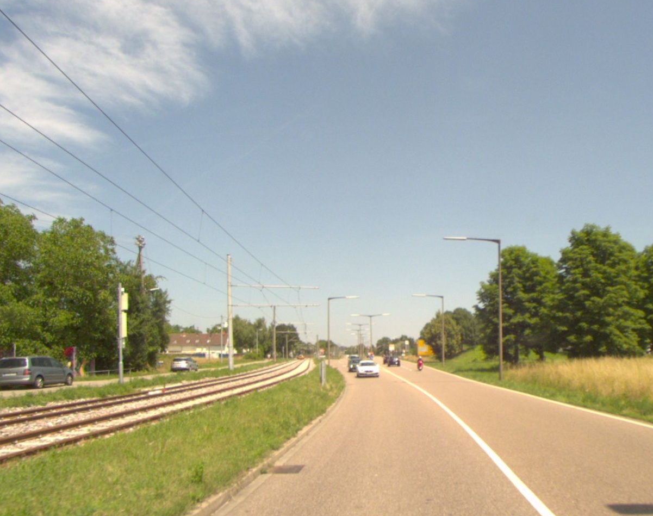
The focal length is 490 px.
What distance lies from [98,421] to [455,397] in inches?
542

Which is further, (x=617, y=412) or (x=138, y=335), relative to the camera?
(x=138, y=335)

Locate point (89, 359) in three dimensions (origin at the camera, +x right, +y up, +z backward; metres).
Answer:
(-17.86, -8.09, -40.71)

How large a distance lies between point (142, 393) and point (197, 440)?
16.0 meters

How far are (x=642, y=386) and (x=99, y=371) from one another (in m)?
42.2

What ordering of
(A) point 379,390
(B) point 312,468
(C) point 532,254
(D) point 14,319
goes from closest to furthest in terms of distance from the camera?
(B) point 312,468 < (A) point 379,390 < (D) point 14,319 < (C) point 532,254

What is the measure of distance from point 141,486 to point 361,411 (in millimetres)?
10818

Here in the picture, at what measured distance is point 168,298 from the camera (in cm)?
4779

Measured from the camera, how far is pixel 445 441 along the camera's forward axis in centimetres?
947

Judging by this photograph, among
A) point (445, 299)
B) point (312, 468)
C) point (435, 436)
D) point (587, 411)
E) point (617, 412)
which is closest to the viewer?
point (312, 468)

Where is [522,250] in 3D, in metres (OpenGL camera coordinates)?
(16.74, 0.70, -40.89)

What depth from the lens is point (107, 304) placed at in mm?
46177

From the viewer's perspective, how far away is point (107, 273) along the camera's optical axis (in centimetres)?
4157

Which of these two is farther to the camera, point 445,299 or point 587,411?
point 445,299

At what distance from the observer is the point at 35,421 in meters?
14.6

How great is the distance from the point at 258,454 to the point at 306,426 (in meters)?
3.47

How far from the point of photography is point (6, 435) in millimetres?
11278

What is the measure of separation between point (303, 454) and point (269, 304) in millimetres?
36036

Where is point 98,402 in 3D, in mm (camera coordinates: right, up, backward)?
(-7922, -5198, -18338)

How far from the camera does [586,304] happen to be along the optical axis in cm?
3265

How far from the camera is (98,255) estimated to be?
42274 mm

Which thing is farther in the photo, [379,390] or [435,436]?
[379,390]

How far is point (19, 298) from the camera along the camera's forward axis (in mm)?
39906
